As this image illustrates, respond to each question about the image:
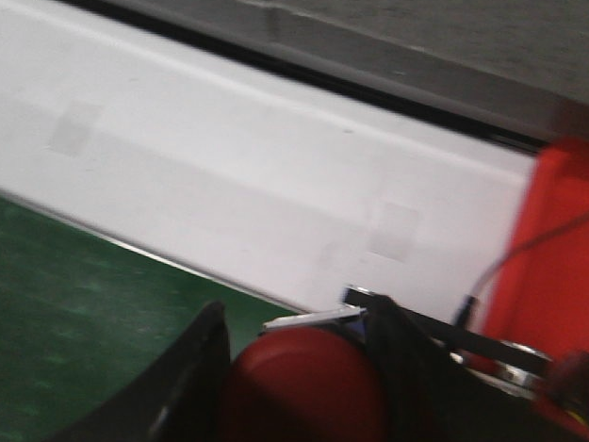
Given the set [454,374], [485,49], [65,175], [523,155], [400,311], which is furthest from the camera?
[65,175]

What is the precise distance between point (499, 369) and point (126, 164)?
29.4cm

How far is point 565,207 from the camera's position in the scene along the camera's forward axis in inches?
12.95

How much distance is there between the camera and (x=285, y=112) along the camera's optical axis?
0.366 m

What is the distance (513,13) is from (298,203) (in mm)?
181

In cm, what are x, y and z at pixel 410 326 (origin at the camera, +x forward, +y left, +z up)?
(9.5, -2.3, -2.1)

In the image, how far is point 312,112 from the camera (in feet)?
1.192

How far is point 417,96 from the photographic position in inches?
12.90

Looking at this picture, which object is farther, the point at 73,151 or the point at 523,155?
the point at 73,151

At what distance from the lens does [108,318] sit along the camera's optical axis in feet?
0.890

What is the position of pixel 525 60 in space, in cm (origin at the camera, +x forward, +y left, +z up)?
(25.8, -12.8, 8.9)

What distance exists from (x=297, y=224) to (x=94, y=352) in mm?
156

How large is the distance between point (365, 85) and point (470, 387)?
30.7 centimetres

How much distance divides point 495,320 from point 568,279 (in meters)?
0.071

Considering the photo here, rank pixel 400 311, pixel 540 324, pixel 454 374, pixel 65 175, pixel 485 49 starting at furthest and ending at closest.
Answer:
1. pixel 65 175
2. pixel 540 324
3. pixel 485 49
4. pixel 400 311
5. pixel 454 374

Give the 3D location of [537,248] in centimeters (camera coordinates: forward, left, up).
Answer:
(32.4, -16.8, -1.9)

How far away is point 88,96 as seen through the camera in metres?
0.384

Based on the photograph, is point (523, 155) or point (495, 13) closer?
point (495, 13)

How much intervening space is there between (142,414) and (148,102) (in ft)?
1.139

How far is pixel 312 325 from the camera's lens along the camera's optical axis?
0.365ft

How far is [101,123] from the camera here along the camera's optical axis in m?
0.377

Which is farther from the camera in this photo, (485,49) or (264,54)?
(264,54)

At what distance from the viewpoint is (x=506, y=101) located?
0.279 metres
